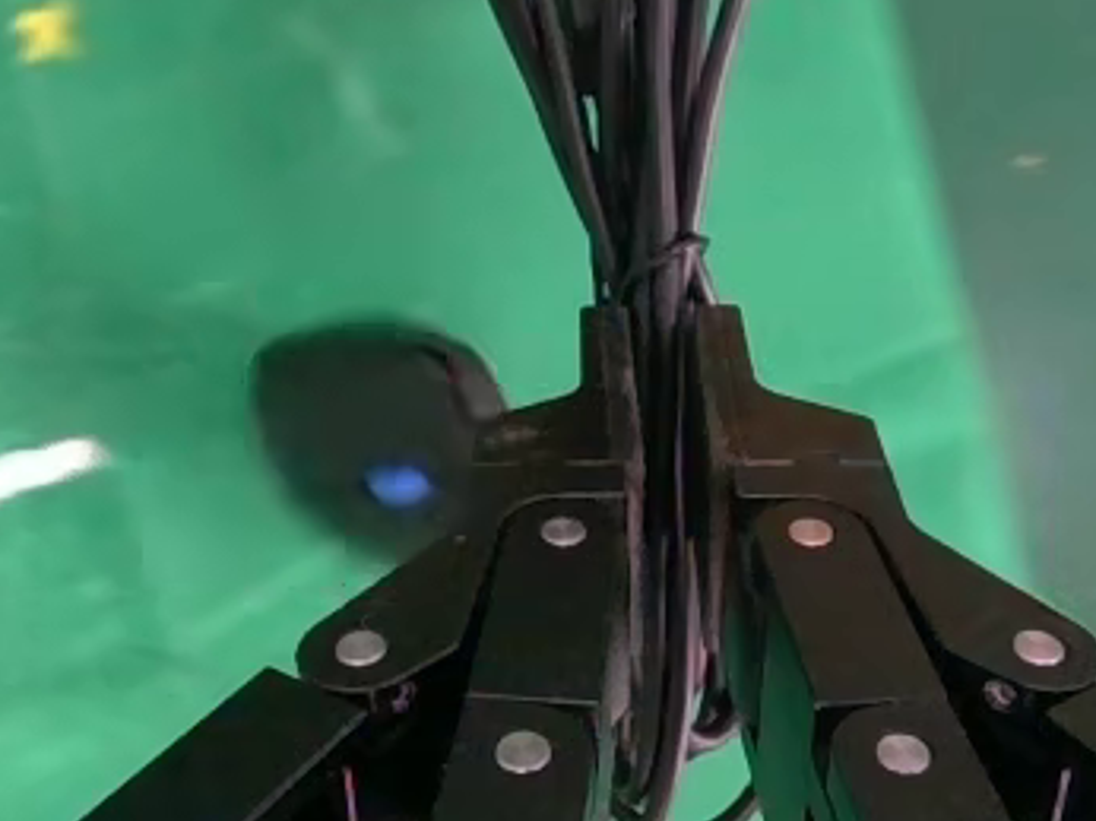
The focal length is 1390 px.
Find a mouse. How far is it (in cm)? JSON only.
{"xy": [372, 394], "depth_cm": 36.9}
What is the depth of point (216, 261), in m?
0.355
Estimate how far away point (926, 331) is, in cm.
43.8
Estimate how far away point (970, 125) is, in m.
0.447
